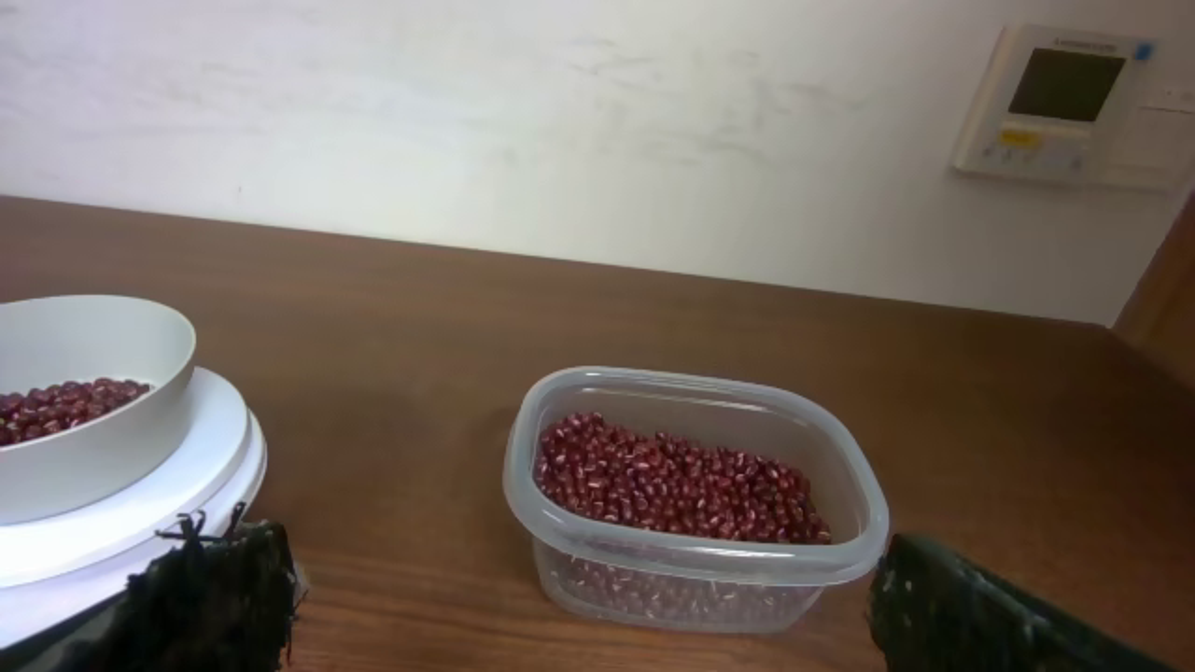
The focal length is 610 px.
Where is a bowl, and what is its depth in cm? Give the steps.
Position in the image: (641, 577)
Endpoints: (505, 484), (887, 522)
Size in the image = √((887 - 505)² + (522 - 484)²) = 384 px
Actual size ≈ 15.6 cm
Depth = focal length · actual size / size in the image = 610 · 15.6 / 384 = 24.8 cm
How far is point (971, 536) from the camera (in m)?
0.349
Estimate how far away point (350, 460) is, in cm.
34.3
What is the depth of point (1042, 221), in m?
0.591
